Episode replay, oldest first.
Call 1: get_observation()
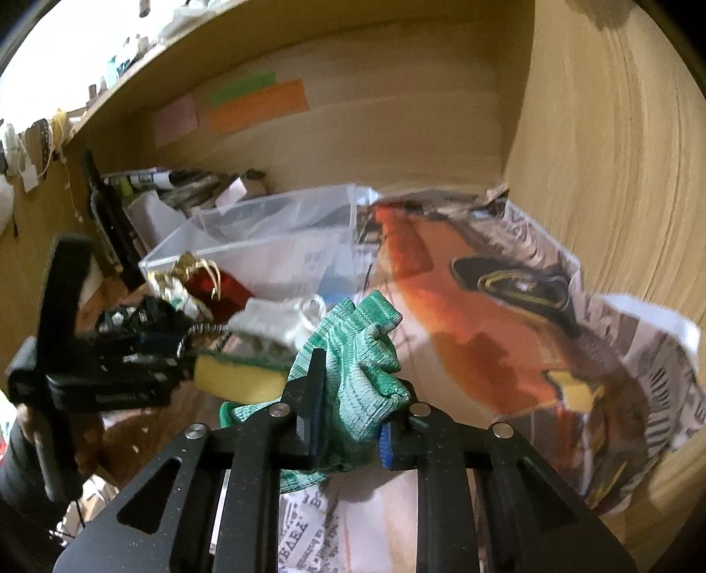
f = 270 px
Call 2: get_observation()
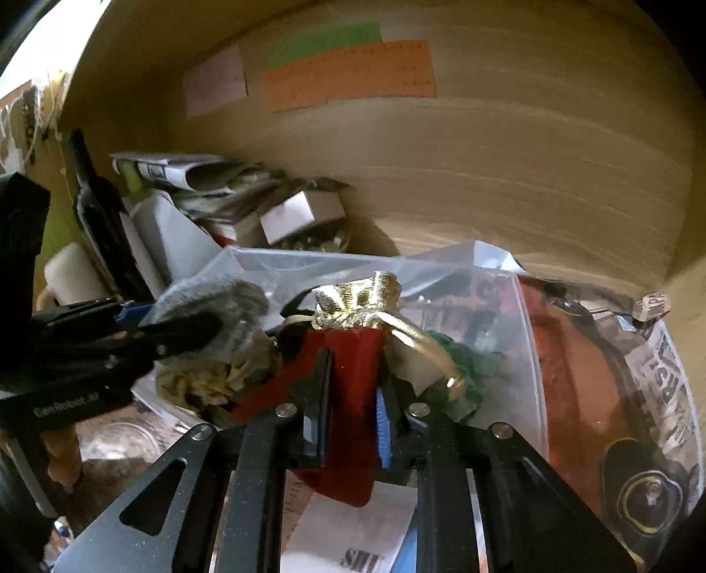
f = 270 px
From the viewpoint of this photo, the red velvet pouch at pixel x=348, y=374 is 10 centimetres away.
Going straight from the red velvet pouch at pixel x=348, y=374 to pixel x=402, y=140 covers 25 centimetres.
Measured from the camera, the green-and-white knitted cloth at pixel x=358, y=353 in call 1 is 11 centimetres away.
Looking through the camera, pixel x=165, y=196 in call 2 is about 26 centimetres away.
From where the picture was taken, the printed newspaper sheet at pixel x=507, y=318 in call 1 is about 19 centimetres away.
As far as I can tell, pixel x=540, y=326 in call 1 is 18 centimetres from the camera.
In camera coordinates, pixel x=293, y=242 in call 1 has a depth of 24 centimetres.
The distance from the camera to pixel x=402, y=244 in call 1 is 34 centimetres.
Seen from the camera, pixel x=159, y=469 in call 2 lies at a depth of 5 centimetres.
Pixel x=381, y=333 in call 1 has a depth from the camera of 11 centimetres.
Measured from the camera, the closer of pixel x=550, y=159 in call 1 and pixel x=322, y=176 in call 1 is pixel x=550, y=159 in call 1.
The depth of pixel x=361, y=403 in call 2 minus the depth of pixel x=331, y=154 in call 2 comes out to -20 centimetres.
